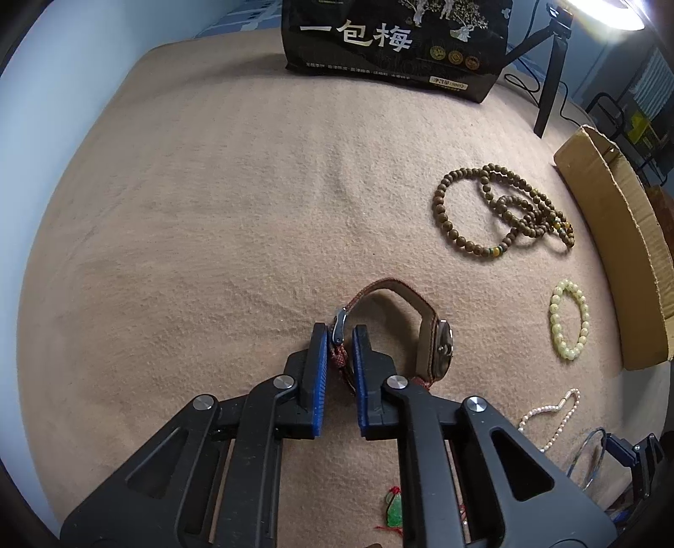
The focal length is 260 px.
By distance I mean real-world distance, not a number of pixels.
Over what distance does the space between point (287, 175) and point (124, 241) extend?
0.13m

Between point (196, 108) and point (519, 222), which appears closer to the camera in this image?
point (519, 222)

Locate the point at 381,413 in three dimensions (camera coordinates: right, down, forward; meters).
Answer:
(0.013, 0.044, 0.068)

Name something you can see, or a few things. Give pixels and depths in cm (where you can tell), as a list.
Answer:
- wristwatch (438,350): 10.2 cm
- small green pendant (395,510)
- tan blanket (190,253): 13.7 cm
- cardboard box (624,236)
- pale green bead bracelet (570,319)
- black bag (396,42)

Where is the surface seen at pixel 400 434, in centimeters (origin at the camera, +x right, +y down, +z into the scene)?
(1.8, 4.9, 6.2)

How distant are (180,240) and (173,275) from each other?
0.074ft

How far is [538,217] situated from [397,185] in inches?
4.77

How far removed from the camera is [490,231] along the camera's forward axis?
6.25 inches

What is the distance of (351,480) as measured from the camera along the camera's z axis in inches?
3.95

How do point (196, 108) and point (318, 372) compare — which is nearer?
point (318, 372)

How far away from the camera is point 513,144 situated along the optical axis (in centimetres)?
20.6

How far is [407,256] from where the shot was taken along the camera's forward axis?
14.7cm

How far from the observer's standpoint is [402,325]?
0.432 ft

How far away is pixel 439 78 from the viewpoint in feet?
0.69

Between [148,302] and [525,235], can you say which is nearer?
[148,302]

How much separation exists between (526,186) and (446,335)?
0.16 meters

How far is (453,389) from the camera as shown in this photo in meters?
0.12

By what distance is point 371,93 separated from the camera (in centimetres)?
21.0
